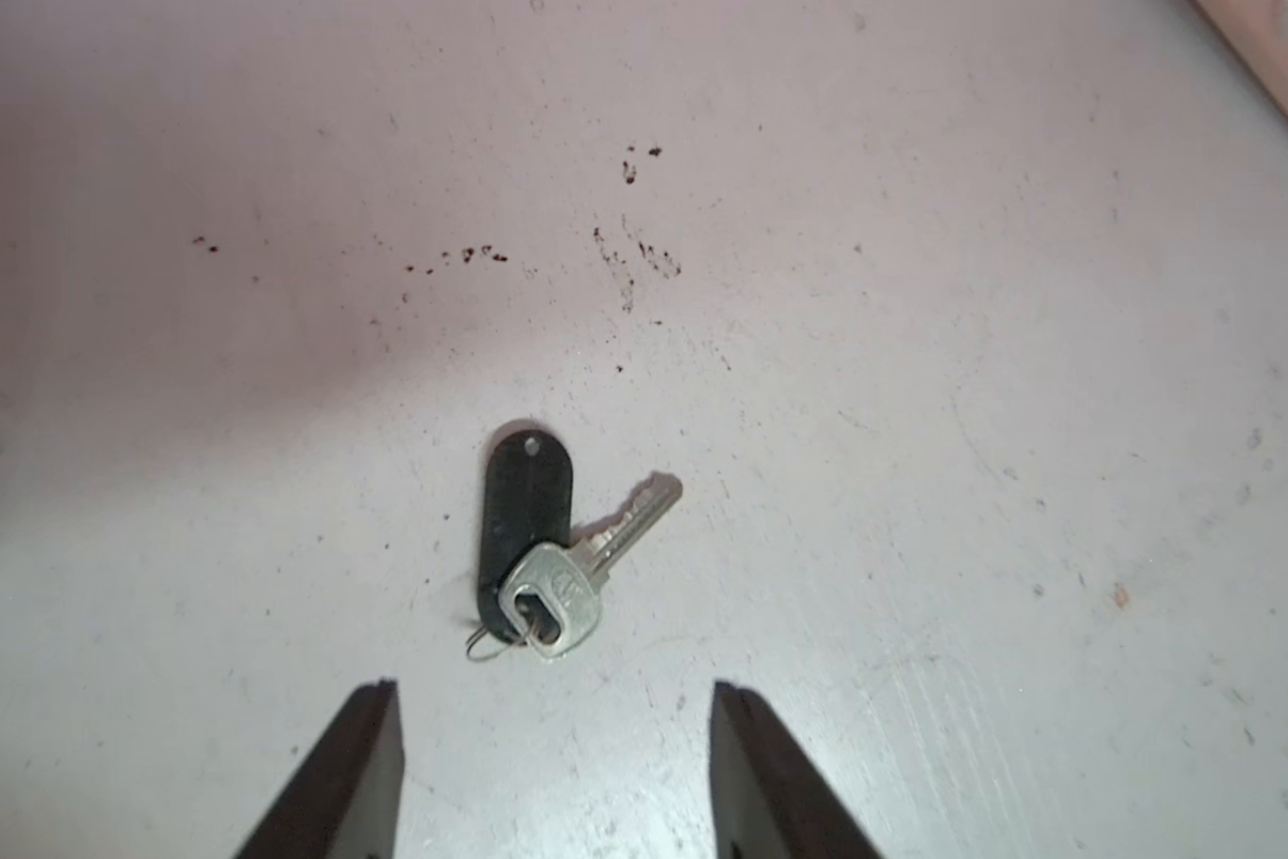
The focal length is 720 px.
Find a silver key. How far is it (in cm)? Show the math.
Pixel: (557, 578)
Endpoints: (525, 634), (656, 474)
Apparent size = √((656 - 525)² + (634 - 474)²) = 207 px
True size ≈ 5.0 cm
Depth = focal length · true size / apparent size = 720 · 5.0 / 207 = 17.4 cm
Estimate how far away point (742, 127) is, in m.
0.20
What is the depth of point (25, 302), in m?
0.17
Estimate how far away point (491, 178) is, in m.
0.19
